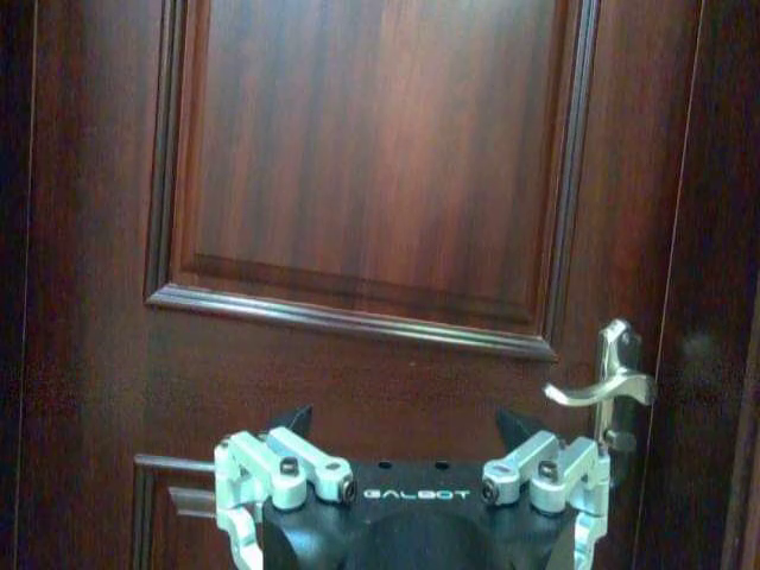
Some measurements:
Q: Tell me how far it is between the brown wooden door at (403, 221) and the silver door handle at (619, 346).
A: 25.6 cm
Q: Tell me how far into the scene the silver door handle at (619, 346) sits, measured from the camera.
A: 41.9 cm
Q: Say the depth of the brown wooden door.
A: 41.3 cm
